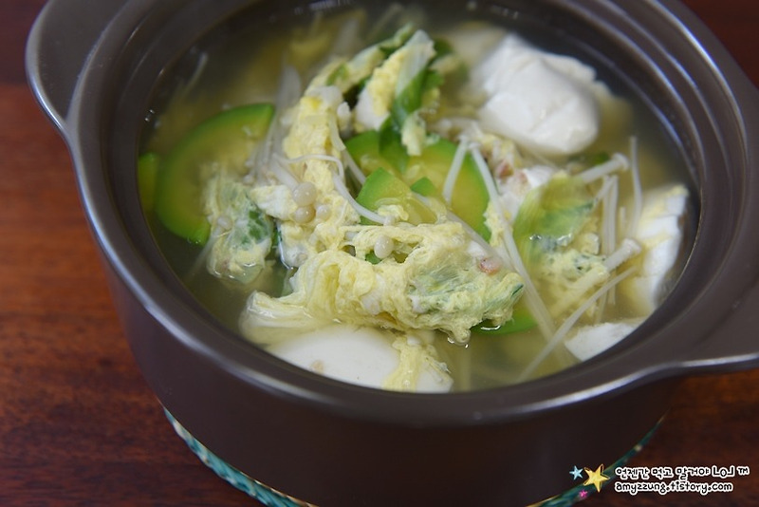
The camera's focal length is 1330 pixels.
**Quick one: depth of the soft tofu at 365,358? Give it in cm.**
Estimated at 37.0 centimetres.

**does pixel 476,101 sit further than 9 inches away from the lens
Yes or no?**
yes

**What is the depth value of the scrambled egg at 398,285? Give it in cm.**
About 37.7 centimetres.

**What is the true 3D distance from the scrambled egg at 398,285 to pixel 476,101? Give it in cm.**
About 10.5 centimetres, straight-line.

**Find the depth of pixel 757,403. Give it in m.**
0.420 metres, roughly.

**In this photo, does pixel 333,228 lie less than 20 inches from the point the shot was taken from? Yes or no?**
yes

